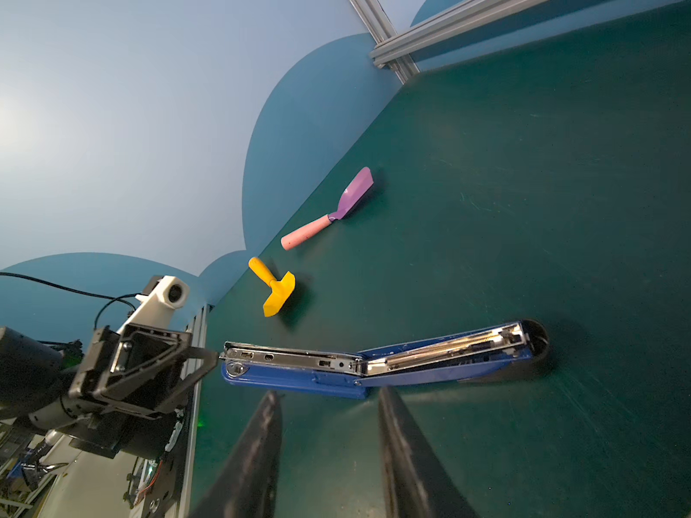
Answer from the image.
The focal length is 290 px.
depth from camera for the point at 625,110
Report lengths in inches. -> 10.2 inches.
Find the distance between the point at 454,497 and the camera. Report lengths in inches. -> 2.5 inches.
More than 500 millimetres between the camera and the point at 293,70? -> Yes.
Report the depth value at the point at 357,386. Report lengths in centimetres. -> 26.2 centimetres.
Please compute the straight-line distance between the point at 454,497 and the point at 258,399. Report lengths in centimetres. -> 35.7 centimetres.
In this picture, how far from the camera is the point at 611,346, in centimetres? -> 18.4 centimetres.
